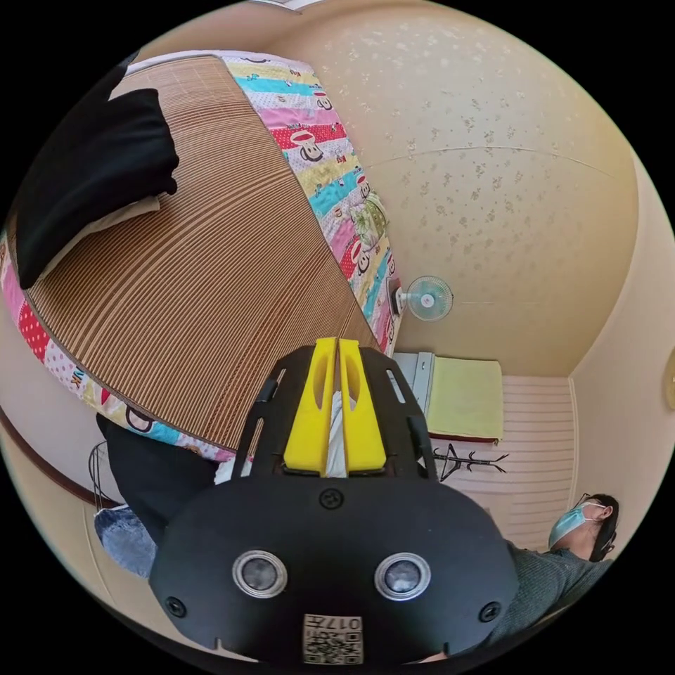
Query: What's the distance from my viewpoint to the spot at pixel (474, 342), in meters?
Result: 2.296 m
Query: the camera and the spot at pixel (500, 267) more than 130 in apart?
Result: No
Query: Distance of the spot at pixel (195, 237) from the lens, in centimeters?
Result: 39.3 cm
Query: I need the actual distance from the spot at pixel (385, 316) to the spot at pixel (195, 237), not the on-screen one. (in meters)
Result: 1.498 m
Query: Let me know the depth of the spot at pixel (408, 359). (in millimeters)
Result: 2892 mm
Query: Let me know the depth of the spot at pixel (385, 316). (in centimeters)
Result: 167.3 cm
